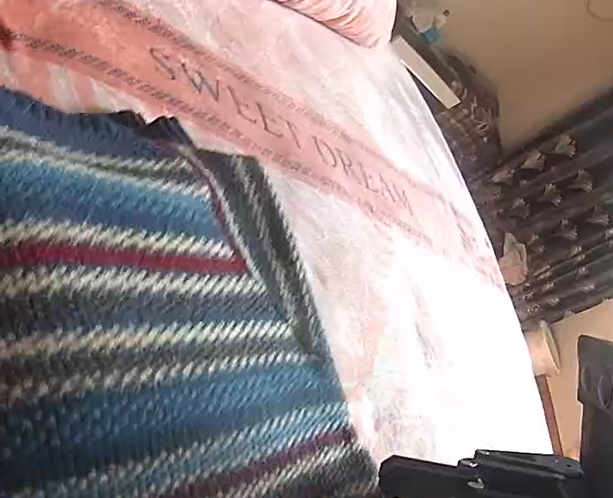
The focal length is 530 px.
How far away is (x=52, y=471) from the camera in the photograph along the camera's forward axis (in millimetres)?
124

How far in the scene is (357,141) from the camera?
1.856 ft

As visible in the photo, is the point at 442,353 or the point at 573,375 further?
the point at 573,375

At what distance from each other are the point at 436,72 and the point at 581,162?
1096 mm

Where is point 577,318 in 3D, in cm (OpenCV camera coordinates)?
(136.8, 25.5, 238.6)

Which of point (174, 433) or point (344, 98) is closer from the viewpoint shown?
point (174, 433)

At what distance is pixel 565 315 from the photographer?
239.3 cm

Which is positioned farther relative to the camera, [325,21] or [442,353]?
[325,21]

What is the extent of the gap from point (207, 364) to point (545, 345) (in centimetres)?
238.0

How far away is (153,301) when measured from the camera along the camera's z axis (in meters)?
0.186

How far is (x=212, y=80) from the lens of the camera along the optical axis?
0.388 metres

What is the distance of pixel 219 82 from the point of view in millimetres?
394

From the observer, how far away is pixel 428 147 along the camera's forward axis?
2.677 ft

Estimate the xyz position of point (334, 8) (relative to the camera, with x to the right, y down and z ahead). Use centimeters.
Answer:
(5.4, -32.6, 66.5)

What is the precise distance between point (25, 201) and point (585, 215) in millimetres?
2761

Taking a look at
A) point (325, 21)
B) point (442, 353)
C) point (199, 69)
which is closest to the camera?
point (199, 69)

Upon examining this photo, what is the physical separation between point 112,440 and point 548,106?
3230 mm

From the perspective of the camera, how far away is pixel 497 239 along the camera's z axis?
2585 millimetres

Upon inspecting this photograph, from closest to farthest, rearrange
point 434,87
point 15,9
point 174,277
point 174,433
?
point 174,433 → point 174,277 → point 15,9 → point 434,87

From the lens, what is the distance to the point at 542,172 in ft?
8.754

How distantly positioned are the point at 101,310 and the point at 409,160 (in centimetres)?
58.3

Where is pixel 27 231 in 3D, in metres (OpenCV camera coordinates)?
(-0.086, -0.008, 0.151)

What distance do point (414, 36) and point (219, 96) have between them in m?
1.729
